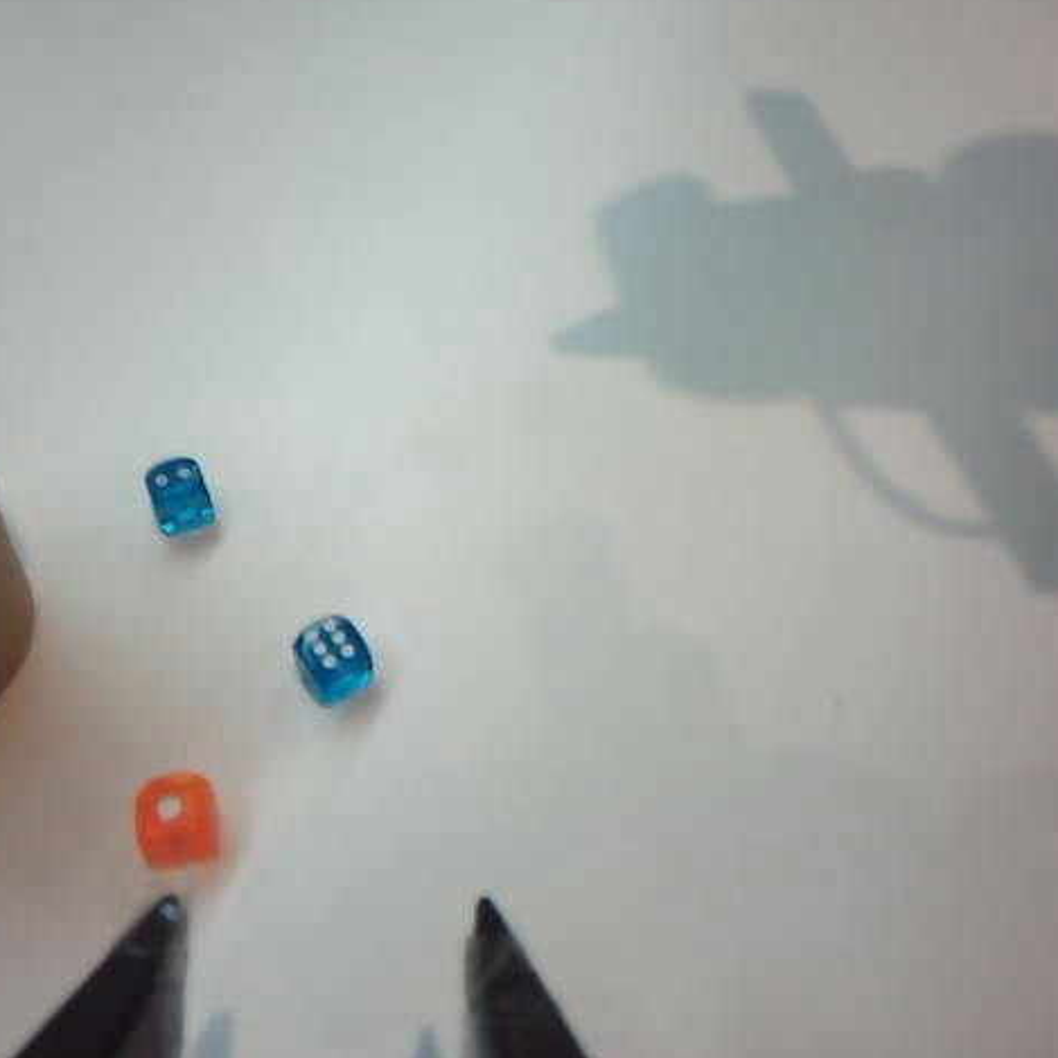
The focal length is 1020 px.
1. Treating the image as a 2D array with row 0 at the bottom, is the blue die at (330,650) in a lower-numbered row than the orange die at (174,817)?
no
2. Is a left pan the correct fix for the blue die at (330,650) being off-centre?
yes
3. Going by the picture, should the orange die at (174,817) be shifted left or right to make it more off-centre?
left
